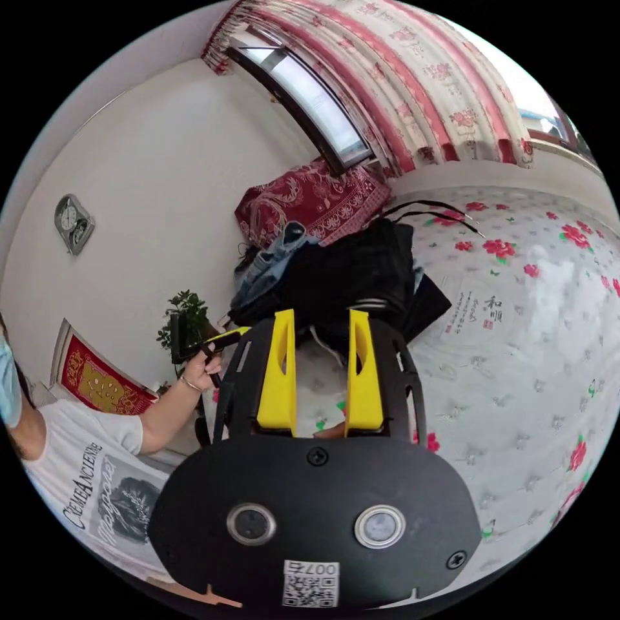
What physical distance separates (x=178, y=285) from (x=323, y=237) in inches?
39.05

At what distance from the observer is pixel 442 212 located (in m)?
0.739

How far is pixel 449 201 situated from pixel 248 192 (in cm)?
126.9

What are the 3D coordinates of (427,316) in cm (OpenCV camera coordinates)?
(28.1, 0.0, 38.4)

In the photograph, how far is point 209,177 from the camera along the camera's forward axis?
915 mm

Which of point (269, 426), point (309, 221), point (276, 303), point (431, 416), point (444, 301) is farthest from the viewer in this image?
point (309, 221)

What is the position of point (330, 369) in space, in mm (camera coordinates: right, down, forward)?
(58, 164, 537)

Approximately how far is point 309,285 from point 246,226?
940mm

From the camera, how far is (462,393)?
28.8 centimetres

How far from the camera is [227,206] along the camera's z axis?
41.07 inches

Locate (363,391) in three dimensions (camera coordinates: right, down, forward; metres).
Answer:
(0.021, 0.031, 0.068)

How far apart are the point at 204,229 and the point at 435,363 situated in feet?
4.562

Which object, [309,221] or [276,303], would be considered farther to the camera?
[309,221]

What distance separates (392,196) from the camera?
1.122 meters

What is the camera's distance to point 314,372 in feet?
1.842

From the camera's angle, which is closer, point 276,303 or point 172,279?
point 276,303

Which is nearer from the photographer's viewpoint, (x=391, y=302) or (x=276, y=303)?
(x=391, y=302)

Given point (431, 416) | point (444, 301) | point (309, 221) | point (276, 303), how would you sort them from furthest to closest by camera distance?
point (309, 221)
point (276, 303)
point (444, 301)
point (431, 416)

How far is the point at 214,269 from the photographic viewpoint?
44.10 inches

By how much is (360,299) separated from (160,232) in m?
1.302

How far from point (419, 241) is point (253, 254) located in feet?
3.083

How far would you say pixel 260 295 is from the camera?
50.2cm

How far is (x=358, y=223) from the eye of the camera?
1.083m
